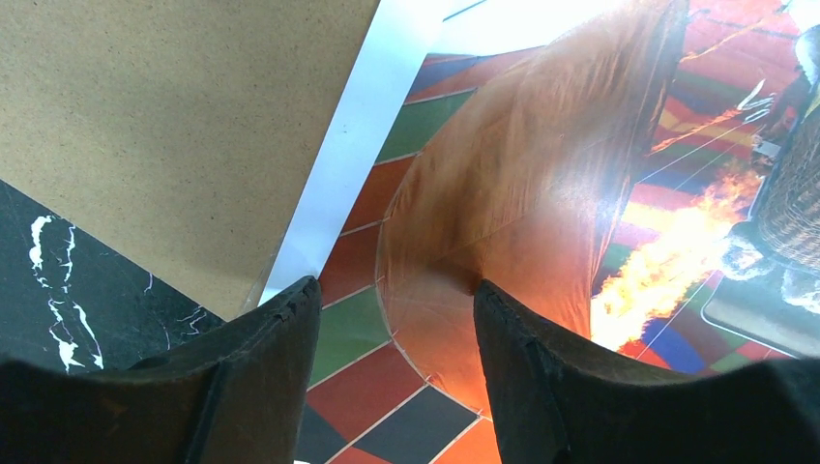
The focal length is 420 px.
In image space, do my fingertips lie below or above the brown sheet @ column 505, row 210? In the shot, the fingertips are below the brown sheet @ column 505, row 210.
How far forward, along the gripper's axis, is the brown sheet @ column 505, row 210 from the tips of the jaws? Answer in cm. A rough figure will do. Still 1 centimetre.
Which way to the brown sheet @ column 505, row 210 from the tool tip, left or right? Confirmed: right.
